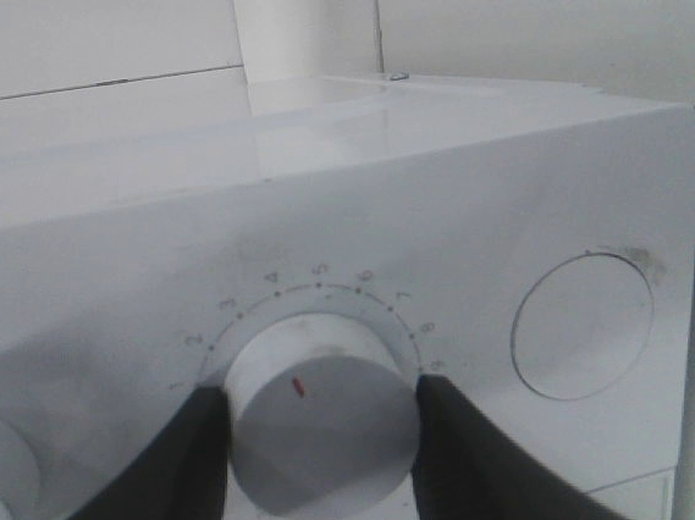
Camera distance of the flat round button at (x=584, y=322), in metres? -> The distance from the camera to the flat round button at (x=584, y=322) is 0.137 m.
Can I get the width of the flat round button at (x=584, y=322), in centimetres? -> Measured across, the flat round button at (x=584, y=322) comes to 3.6 cm.
